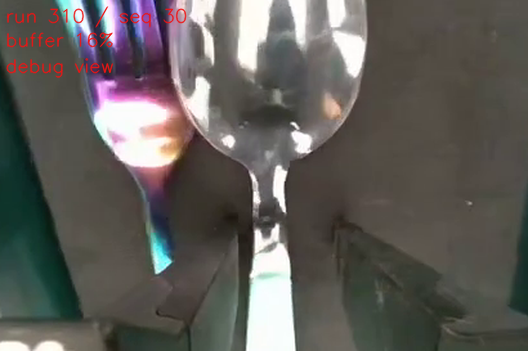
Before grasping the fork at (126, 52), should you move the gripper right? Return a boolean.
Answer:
false
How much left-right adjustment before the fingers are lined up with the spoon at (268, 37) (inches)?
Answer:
left by 0.3 inches
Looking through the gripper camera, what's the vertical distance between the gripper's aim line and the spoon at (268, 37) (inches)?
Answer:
up by 2.0 inches
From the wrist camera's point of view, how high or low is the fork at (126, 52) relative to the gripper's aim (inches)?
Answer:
up by 1.9 inches
